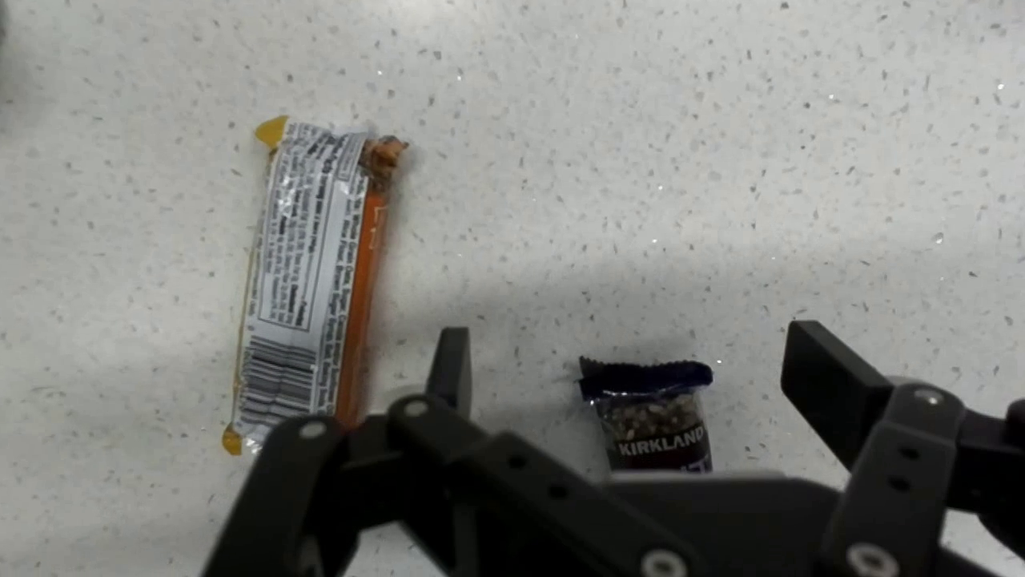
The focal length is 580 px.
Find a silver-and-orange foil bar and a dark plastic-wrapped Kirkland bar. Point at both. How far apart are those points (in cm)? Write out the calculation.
Silver-and-orange foil bar: at (308, 273), depth ≈ 18.5 cm
Dark plastic-wrapped Kirkland bar: at (654, 421), depth ≈ 20.4 cm
Gap across the image ≈ 12.5 cm
Depth gap = 20.4 - 18.5 = 1.9 cm
Straight-line distance = sqrt(gap across the image^2 + depth gap^2) = sqrt(12.5^2 + 1.9^2) = 12.6 cm
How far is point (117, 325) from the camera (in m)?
0.22
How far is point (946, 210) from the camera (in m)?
0.20
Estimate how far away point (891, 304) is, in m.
0.21
